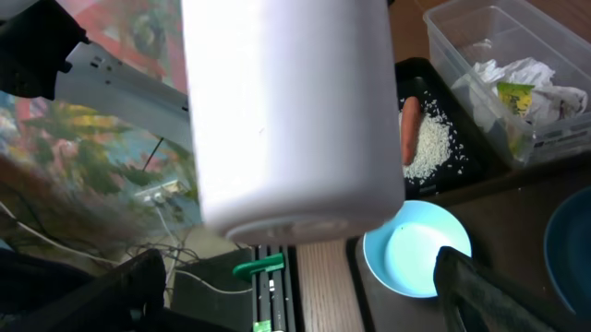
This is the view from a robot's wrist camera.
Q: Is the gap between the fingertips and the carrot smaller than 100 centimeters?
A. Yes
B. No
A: A. Yes
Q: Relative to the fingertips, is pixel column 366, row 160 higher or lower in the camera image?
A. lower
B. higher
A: B. higher
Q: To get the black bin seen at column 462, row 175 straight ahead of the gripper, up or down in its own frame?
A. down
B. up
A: A. down
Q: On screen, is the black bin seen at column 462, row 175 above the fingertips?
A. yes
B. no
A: A. yes
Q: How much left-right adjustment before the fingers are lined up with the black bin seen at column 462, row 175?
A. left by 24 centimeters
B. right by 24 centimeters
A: B. right by 24 centimeters
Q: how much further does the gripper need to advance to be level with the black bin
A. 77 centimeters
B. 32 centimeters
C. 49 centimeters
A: B. 32 centimeters
